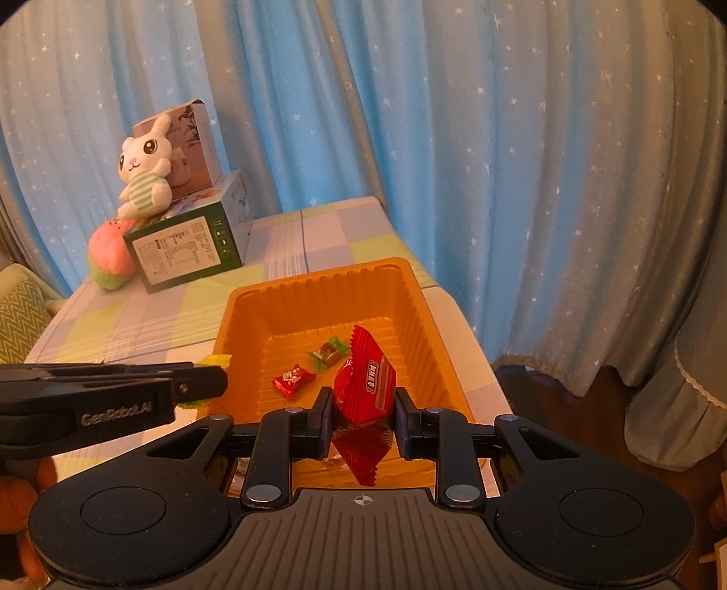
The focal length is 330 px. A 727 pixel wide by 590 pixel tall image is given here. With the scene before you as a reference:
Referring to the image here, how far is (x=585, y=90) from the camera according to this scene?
54.7cm

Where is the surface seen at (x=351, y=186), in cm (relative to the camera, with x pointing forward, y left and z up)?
(81.0, 2.6, 31.8)

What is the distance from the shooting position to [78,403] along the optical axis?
0.078 meters

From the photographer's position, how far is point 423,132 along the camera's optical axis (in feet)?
2.376

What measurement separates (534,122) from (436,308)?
59.5cm

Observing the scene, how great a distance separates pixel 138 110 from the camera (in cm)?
69.3

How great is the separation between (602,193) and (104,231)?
1214 mm

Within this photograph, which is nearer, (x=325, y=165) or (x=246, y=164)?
(x=246, y=164)

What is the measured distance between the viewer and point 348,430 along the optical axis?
119mm

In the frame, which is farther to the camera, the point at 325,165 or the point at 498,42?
the point at 325,165

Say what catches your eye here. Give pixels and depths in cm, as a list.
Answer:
- red snack packet (366,386): 12.1 cm
- tray (314,290): 40.2 cm

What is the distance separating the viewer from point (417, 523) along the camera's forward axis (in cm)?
4.9

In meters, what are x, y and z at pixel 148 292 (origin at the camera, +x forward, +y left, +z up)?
(0.562, 0.407, 0.042)

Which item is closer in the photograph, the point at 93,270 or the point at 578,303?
the point at 93,270

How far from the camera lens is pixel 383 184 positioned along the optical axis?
0.786m

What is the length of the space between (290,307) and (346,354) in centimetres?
9.2

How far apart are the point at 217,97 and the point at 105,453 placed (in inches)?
28.60

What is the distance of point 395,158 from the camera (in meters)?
0.754
